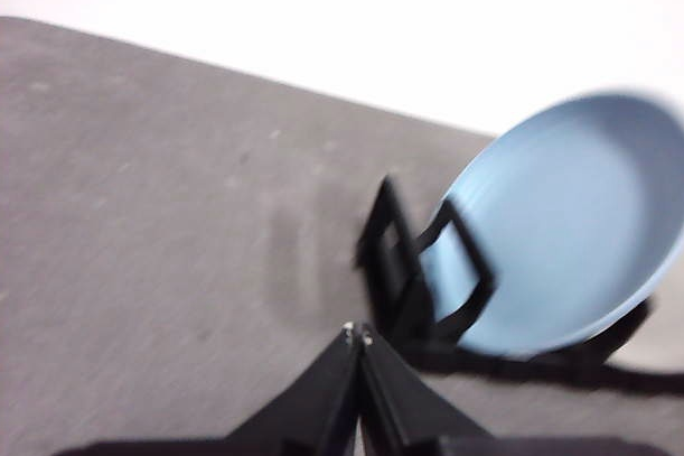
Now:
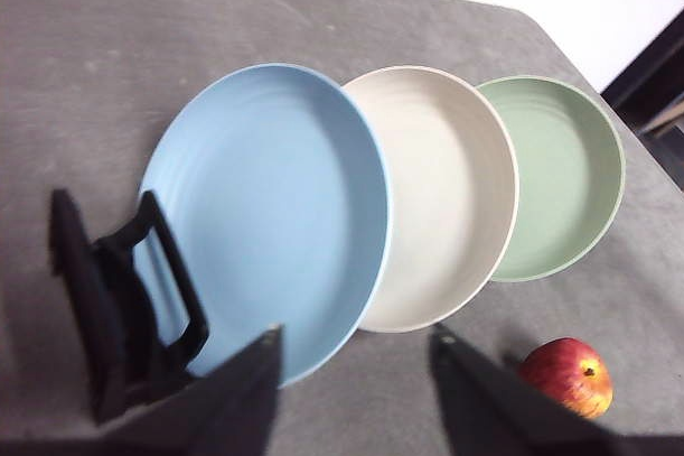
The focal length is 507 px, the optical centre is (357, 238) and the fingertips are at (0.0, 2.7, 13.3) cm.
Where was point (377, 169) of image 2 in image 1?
out of view
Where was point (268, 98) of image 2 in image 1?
[565, 129]
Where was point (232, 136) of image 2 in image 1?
[527, 163]
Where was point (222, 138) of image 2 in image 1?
[519, 163]
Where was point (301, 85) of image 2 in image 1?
[603, 111]
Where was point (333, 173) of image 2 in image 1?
[624, 177]
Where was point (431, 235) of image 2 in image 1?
out of view
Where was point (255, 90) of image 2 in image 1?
[555, 124]
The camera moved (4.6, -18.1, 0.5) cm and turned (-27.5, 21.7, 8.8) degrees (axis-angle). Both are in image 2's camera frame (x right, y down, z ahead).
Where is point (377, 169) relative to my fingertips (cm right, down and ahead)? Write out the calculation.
Match in image 1: out of view, so can't triangulate
Depth ≈ 29.4 cm
Right of the camera = (x - centre x) · depth / focal length = (377 - 357) · 29.4 / 507 = 1.2 cm
Down from the camera = (y - centre y) · depth / focal length = (169 - 238) · 29.4 / 507 = -4.0 cm
Offset = (right, down, depth) - fingertips = (1.2, -4.0, 29.4) - (0.0, 2.7, 13.3) = (1.2, -6.7, 16.1) cm
Between the fingers? no
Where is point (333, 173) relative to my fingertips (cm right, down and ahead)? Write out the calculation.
Match in image 1: (624, 177)
Lens distortion: small
Without the rotation = (624, 177) rotated by (27.5, -21.7, -8.8) degrees = (405, -116)
Shift in y = -116 - 173 = -289 px
Pixels from centre = -116 - 238 = -354 px
Depth = (focal length · move down - pixels from centre · move ahead) / shift = (507 · (-18.1) - (-354) · 0.5) / (-289) = (-9176.7 - (-177)) / (-289) = -8999.7 / (-289) = 31.1 cm
Right of the camera = (x - centre x) · depth / focal length = (333 - 357) · 31.1 / 507 = -1.5 cm
Down from the camera = (y - centre y) · depth / focal length = (173 - 238) · 31.1 / 507 = -4.0 cm
Offset = (right, down, depth) - fingertips = (-1.5, -4.0, 31.1) - (0.0, 2.7, 13.3) = (-1.5, -6.7, 17.8) cm
Between the fingers? no
